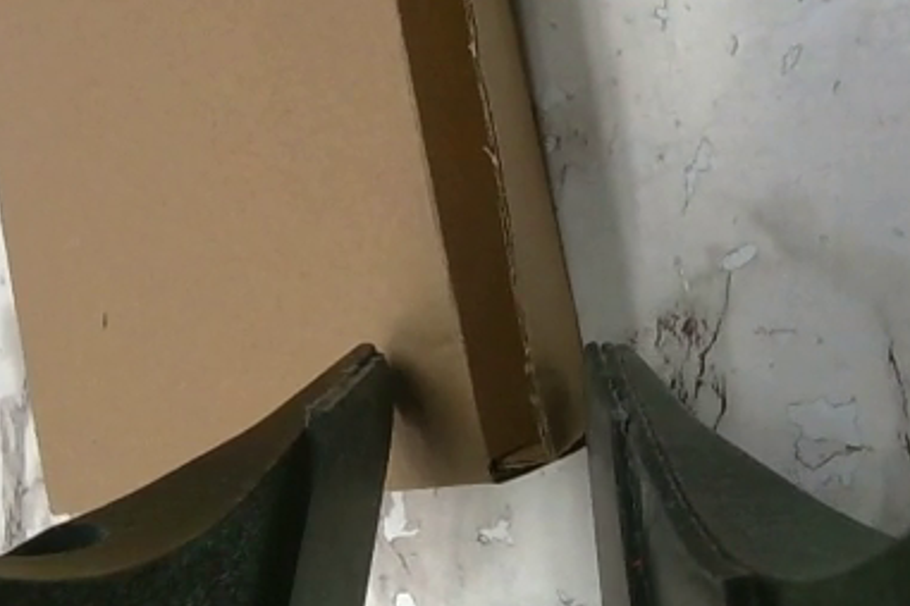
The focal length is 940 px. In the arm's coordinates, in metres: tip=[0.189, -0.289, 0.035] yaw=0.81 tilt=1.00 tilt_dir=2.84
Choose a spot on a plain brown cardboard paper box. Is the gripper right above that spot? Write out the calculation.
Plain brown cardboard paper box: at (251, 79)
Spot straight below the gripper: (488, 364)
Gap right in the picture ≈ -0.043 m
Gap up in the picture ≈ 0.048 m
Picture right, in the arm's axes = (cos(yaw), sin(yaw)) = (cos(0.81), sin(0.81)) = (0.689, 0.724)
Picture up, in the arm's axes = (-sin(yaw), cos(yaw)) = (-0.724, 0.689)
Move = gap right × picture right + gap up × picture up = -0.043 × (0.689, 0.724) + 0.048 × (-0.724, 0.689) = (-0.064, 0.002) m
Goal = tip + move = (0.189, -0.289) + (-0.064, 0.002) = (0.125, -0.287) m
Distance to move = √((-0.064)² + 0.002²) = 0.064 m
Lined up (within 0.02 m)? 0.064 ≥ 0.02, so no
